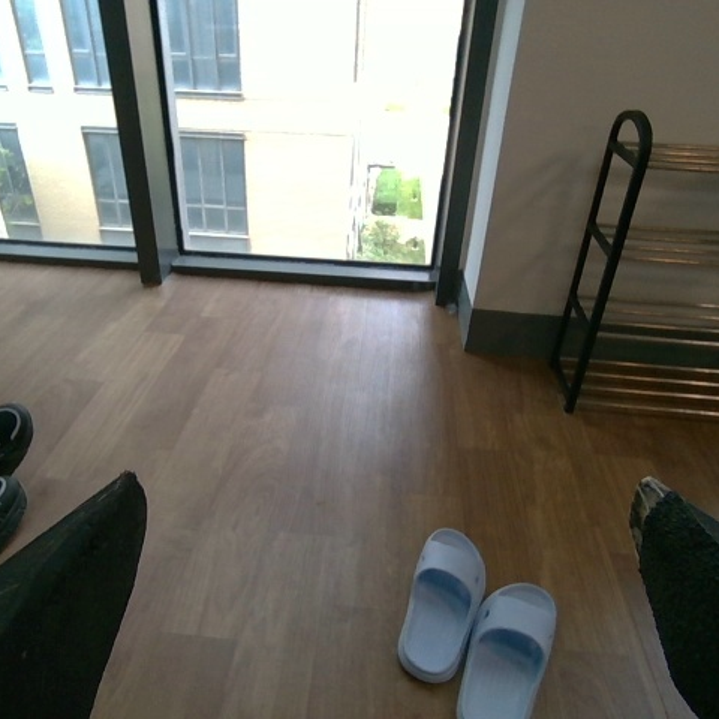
<question>From this photo, how wide is the pale blue-white slide sandal at (447, 590)? Reply in plain English.</question>
<answer>Side to side, the width of the pale blue-white slide sandal at (447, 590) is about 2.9 in.</answer>
<question>Okay, and how long is the pale blue-white slide sandal at (447, 590)? Reply in plain English.</question>
<answer>The maximum extent of the pale blue-white slide sandal at (447, 590) is roughly 7.1 in.</answer>
<question>Please report the distance between the lens and the pale blue-white slide sandal at (447, 590). Reply in plain English.</question>
<answer>The distance from the camera to the pale blue-white slide sandal at (447, 590) is 28.1 in.</answer>
